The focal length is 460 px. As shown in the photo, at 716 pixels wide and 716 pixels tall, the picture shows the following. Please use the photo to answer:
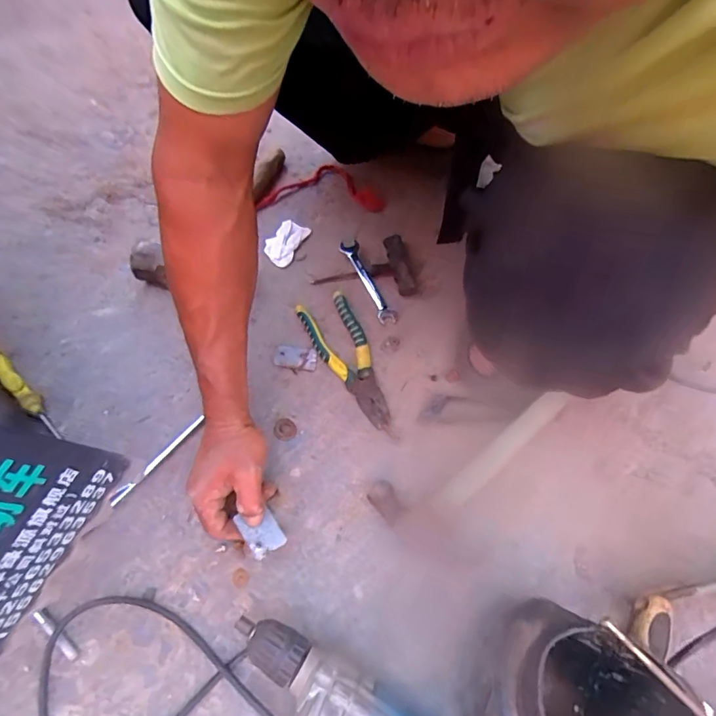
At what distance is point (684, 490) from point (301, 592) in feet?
1.461

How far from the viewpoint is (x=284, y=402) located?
57.3 centimetres

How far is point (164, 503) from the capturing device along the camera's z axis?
51.0 centimetres

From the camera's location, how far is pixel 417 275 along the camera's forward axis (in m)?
0.669

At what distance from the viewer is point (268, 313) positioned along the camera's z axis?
0.625 m

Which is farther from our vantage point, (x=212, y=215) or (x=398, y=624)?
(x=398, y=624)

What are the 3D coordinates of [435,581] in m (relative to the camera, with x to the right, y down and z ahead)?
(0.081, 0.235, 0.486)

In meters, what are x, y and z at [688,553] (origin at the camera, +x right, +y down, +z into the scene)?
(0.359, 0.212, 0.504)

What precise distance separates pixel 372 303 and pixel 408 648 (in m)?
0.406

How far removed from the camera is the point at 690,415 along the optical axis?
574 millimetres

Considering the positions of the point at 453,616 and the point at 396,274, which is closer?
the point at 453,616

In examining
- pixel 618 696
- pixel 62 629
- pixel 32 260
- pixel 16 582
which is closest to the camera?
pixel 16 582

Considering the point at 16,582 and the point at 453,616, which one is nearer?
the point at 16,582

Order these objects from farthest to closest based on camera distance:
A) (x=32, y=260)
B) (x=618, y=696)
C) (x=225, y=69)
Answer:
(x=32, y=260), (x=618, y=696), (x=225, y=69)

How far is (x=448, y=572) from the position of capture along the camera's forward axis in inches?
19.34

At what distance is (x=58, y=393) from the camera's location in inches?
22.24

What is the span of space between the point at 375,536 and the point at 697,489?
1.230 ft

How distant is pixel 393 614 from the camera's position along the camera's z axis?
46.9cm

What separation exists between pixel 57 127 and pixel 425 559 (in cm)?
93.0

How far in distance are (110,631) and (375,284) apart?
0.503 metres

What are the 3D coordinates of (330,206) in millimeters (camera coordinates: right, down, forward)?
(-44, -239, 731)

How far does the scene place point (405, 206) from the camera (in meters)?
0.732

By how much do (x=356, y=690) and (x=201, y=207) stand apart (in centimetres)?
41.7
